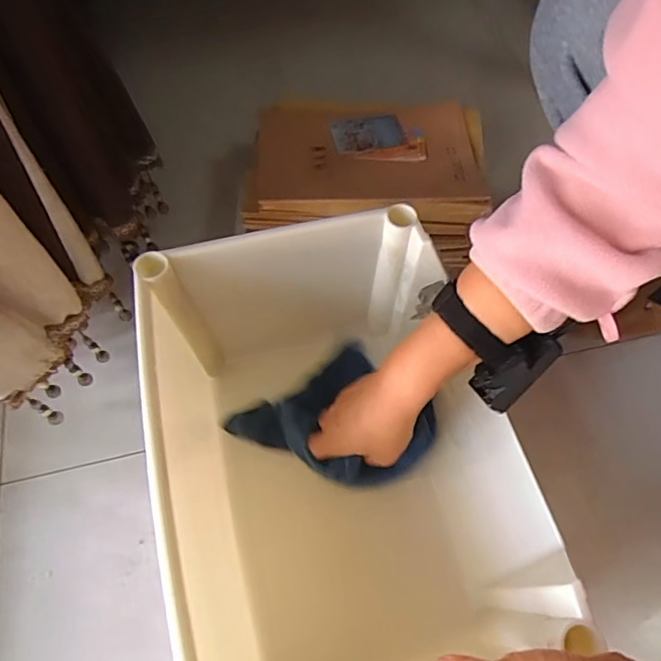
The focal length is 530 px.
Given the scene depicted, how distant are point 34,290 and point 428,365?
331 mm

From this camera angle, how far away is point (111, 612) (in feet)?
1.655

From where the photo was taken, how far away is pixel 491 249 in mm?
325

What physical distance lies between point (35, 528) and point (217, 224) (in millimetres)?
446

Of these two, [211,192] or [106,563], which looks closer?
[106,563]

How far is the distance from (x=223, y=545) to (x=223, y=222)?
475mm

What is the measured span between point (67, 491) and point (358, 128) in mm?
514

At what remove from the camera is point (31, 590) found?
1.679 feet

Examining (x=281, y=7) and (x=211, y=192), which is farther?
(x=281, y=7)

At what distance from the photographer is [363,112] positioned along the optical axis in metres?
0.671

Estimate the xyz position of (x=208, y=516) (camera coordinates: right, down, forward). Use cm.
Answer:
(-10.7, 16.5, 47.9)

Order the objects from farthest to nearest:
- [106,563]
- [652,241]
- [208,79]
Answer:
[208,79] > [106,563] > [652,241]

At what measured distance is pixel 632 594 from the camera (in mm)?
500

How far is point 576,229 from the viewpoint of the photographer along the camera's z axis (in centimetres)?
29.8

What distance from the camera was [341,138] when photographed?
63.9 centimetres

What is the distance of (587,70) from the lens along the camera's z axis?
36.3 centimetres

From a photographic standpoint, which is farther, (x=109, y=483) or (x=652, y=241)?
(x=109, y=483)

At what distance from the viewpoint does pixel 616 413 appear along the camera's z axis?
1.900ft

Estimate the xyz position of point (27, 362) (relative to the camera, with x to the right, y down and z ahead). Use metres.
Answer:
(-0.249, 0.026, 0.458)

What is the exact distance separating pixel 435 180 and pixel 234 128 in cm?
66.9

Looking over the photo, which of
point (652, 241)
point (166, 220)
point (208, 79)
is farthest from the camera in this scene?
point (208, 79)

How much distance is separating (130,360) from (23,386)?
6.26 inches

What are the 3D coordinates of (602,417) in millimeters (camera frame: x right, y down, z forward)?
(310, 99, 580)
